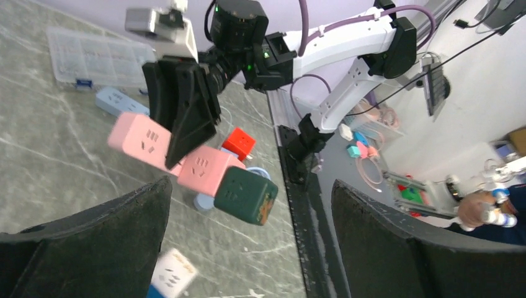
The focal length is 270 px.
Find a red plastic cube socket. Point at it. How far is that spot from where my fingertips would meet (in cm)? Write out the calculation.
Where the fingertips would meet: pixel (251, 182), depth ≈ 14.9 cm
Red plastic cube socket: pixel (240, 143), depth ≈ 61.2 cm
Ahead = object depth - fingertip depth = 61.2 - 14.9 = 46.3 cm
Right of the fingertips ≈ -4.4 cm
Down from the fingertips ≈ -3.5 cm
Straight-line distance = sqrt(ahead^2 + right^2 + down^2) = sqrt(46.3^2 + (-4.4)^2 + (-3.5)^2) = 46.6 cm
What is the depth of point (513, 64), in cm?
135.2
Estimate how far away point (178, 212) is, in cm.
50.3
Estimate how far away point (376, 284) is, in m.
0.087
